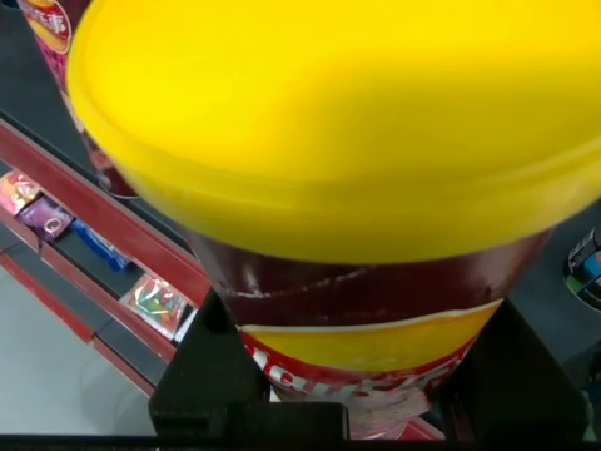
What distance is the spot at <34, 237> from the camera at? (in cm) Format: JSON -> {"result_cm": 84.3}
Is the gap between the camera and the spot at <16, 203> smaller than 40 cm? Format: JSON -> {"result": false}
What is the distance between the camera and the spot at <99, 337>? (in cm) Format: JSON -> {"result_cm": 110.4}
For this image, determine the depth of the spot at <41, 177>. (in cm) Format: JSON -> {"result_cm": 42.2}
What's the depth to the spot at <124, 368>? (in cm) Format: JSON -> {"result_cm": 108.2}
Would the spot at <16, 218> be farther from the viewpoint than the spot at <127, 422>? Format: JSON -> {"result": false}
